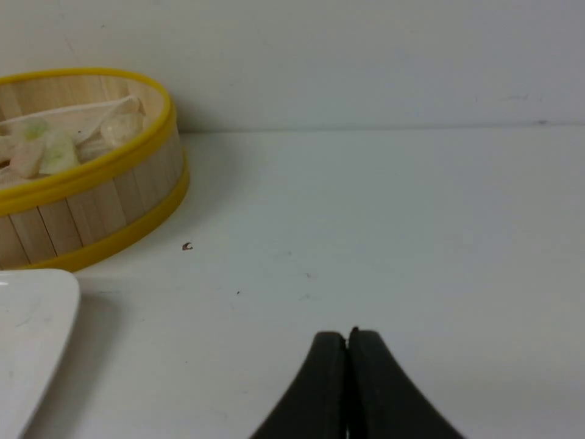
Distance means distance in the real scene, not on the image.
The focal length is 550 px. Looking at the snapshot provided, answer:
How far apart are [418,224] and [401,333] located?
0.121 meters

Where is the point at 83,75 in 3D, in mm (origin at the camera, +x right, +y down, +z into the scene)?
(-211, -145, 580)

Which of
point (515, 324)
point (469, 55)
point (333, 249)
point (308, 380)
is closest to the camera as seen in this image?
point (308, 380)

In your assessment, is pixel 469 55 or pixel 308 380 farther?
pixel 469 55

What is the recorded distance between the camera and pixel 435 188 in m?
0.476

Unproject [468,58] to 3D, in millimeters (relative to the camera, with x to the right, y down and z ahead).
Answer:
(171, -156, 532)

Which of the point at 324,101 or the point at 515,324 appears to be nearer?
the point at 515,324

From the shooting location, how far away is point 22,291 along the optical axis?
379 millimetres

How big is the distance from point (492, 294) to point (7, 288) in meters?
0.322

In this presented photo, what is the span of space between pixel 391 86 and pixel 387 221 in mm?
181

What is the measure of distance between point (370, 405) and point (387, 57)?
0.501m

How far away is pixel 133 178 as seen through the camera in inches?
16.95

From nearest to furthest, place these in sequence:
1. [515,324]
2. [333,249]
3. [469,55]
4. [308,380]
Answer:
[308,380] < [515,324] < [333,249] < [469,55]

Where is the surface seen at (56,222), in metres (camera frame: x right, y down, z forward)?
(-0.164, 0.003, 0.399)

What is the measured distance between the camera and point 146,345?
349 mm

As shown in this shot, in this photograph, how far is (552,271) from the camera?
14.73 inches

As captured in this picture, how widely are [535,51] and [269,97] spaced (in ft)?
0.871

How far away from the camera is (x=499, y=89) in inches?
21.44

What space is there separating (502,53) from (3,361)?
0.481 m

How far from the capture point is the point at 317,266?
0.399 metres

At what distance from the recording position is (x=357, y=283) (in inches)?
14.99

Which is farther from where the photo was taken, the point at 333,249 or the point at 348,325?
the point at 333,249

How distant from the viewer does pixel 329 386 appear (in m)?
0.090
